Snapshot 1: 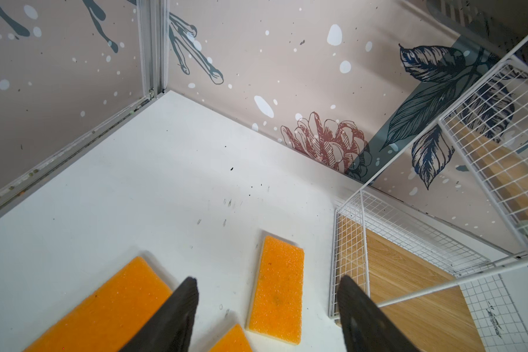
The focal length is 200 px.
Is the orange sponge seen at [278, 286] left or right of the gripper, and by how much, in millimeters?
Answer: 20 millimeters right
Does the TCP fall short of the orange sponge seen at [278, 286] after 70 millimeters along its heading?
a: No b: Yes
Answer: b
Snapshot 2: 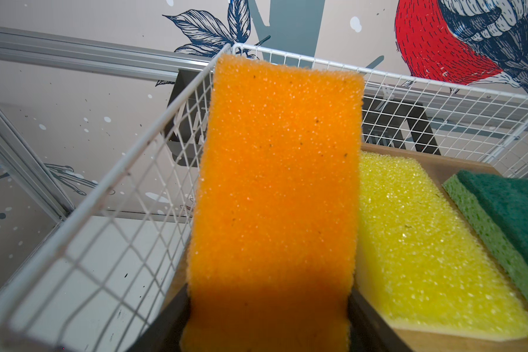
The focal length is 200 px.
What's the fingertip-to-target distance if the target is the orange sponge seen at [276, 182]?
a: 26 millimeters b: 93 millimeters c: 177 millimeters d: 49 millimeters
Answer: d
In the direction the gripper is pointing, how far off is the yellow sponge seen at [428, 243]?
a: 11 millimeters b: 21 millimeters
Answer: b
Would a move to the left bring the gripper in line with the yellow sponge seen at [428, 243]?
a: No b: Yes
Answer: a
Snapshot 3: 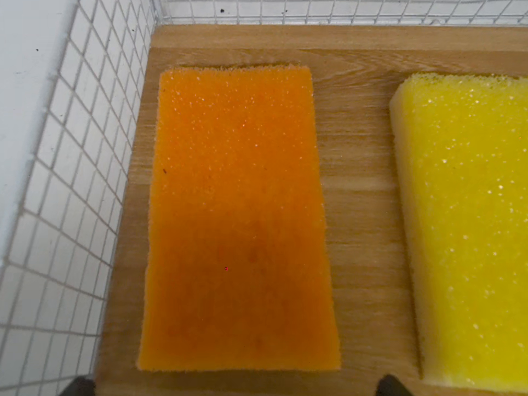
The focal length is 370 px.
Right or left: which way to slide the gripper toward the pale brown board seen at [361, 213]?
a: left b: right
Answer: b
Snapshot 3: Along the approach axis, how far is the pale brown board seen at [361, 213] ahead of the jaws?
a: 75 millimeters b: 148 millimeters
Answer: a
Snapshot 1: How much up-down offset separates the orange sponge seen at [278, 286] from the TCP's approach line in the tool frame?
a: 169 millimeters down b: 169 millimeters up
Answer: a
